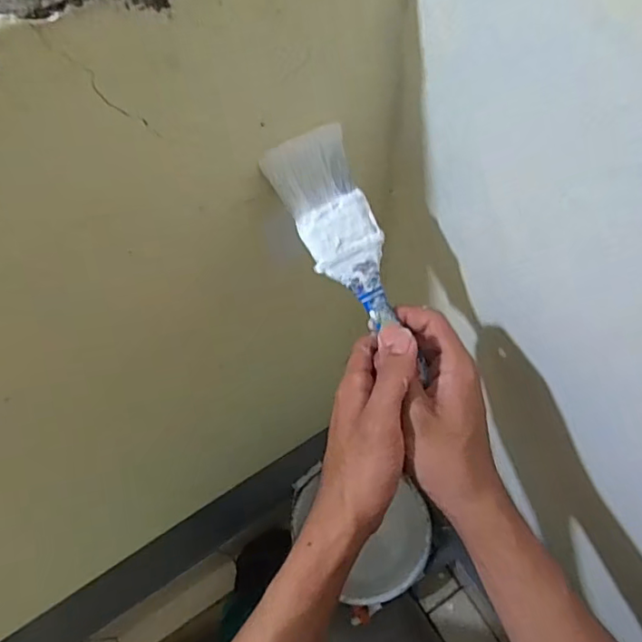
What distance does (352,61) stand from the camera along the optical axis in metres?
0.357

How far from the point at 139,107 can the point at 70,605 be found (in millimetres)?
1148

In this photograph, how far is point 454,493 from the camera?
1.134ft

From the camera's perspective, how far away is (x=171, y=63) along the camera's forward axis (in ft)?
0.936

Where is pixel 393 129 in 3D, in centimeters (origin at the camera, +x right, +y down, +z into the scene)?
(5.4, -14.0, 41.7)

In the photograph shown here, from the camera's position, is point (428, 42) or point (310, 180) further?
point (310, 180)

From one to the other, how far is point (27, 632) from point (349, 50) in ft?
3.978

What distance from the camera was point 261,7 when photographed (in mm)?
287

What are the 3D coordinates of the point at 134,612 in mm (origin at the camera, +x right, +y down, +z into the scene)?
(-411, 649, 1252)

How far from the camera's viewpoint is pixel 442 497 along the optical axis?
34.8cm

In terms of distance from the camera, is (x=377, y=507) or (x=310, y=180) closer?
(x=377, y=507)

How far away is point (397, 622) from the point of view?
4.778 ft

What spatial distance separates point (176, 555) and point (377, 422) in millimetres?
1063

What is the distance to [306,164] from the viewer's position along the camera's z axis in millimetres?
375

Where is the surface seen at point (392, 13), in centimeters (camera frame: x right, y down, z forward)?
(4.3, -18.0, 33.6)

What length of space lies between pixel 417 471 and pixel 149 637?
47.31 inches

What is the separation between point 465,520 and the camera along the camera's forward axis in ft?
1.139

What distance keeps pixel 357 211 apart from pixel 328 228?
23 mm

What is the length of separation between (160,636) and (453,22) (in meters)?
1.382

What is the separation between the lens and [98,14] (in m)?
0.251
